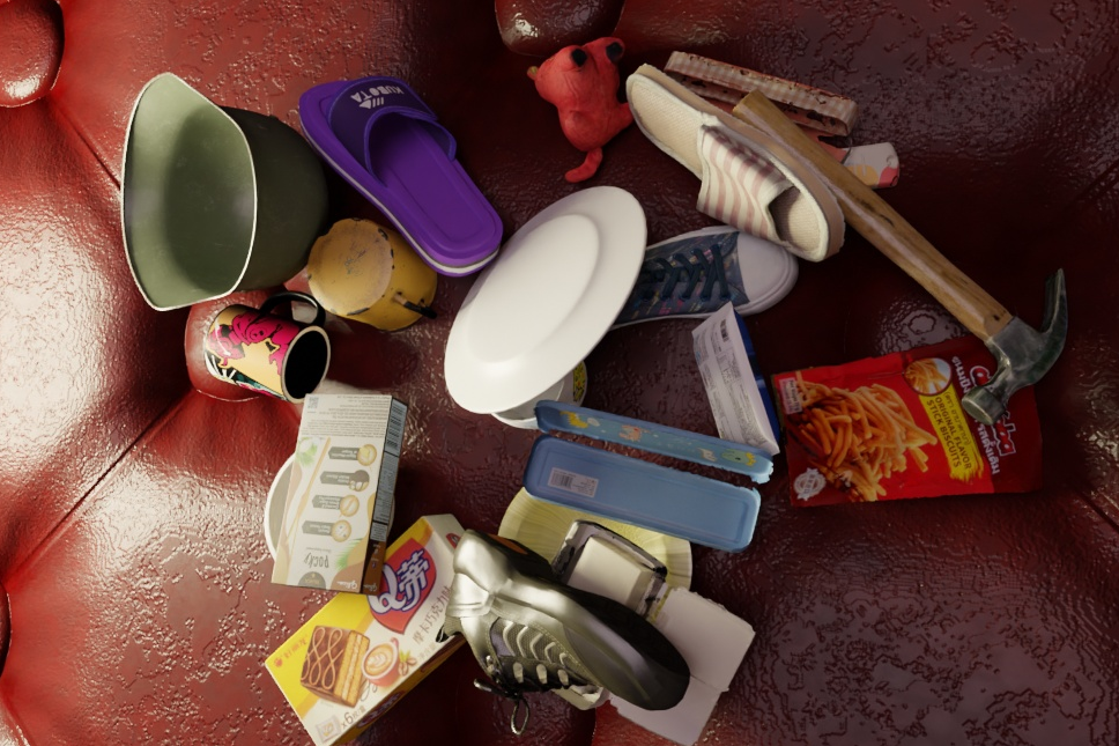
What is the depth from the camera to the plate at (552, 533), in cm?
97.4
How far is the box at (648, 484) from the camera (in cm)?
90.9
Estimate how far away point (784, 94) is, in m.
0.919
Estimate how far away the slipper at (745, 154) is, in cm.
91.2
